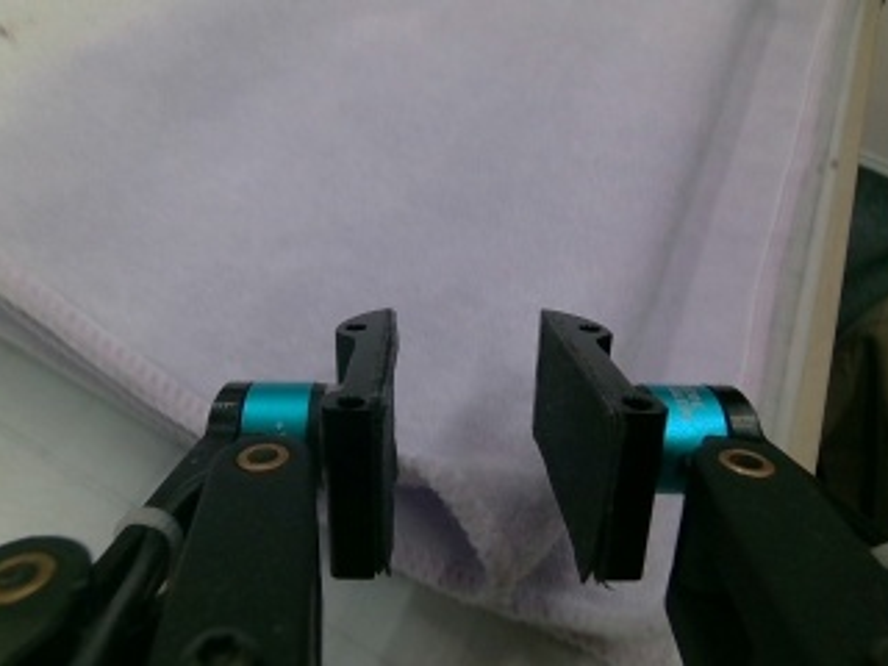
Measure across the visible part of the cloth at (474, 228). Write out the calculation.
Physical span ≈ 22.6 cm
Edge pixels: (51, 61), (784, 351)
Span in pixels = √((784 − 51)² + (351 − 61)²) = 788 px
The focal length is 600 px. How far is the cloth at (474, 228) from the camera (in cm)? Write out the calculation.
Distance from the camera = focal length × physical span / span in pixels = 600 × 22.6 / 788 = 17.2 cm
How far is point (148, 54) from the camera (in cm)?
18.8
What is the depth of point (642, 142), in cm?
19.1
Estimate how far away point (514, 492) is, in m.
0.107
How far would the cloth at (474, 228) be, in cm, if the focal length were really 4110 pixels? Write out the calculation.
Distance from the camera = focal length × physical span / span in pixels = 4110 × 22.6 / 788 = 117.9 cm
